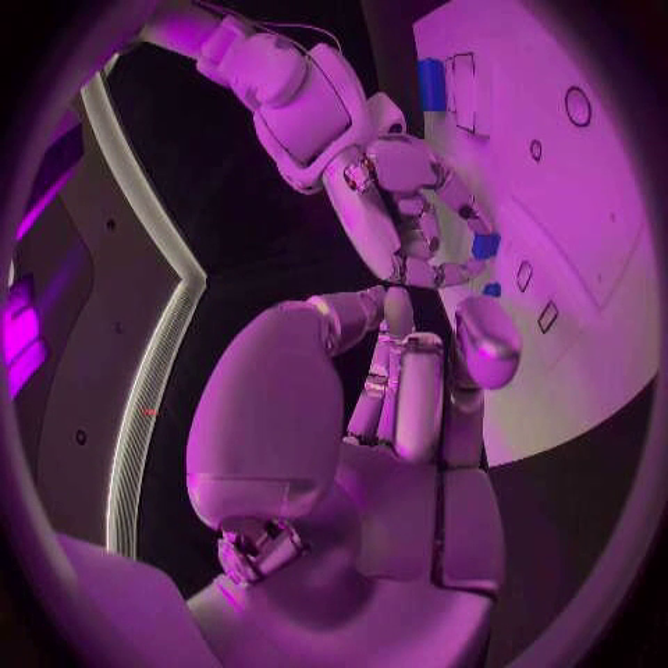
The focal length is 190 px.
[request] Where along the depth axis is pixel (x=468, y=157), counting from the camera, in centimeters?
[reply] The camera is separated from pixel (x=468, y=157) by 14.6 centimeters.
[request] distance from camera to pixel (x=183, y=265), in centimeters?
[reply] Pixel (x=183, y=265) has a depth from the camera of 104.5 centimeters.
[request] Along the camera's optical axis, how much farther is pixel (x=196, y=263) than pixel (x=479, y=288), in centimeters?
[reply] From the viewpoint, pixel (x=196, y=263) is farther than pixel (x=479, y=288) by approximately 92.5 centimeters.
[request] Checking: how far is pixel (x=177, y=358) from my camera right now, in centimeters?
[reply] Relative to the camera, pixel (x=177, y=358) sits at a depth of 101.5 centimeters.
[request] How far is pixel (x=219, y=291) from me, looking through this camera, in centimeters?
[reply] Pixel (x=219, y=291) has a depth from the camera of 110.0 centimeters.
[request] What is the Euclidean distance between pixel (x=219, y=291) and pixel (x=479, y=288), in centimeters?
[reply] Measured point to point, pixel (x=219, y=291) and pixel (x=479, y=288) are 132.7 centimeters apart.
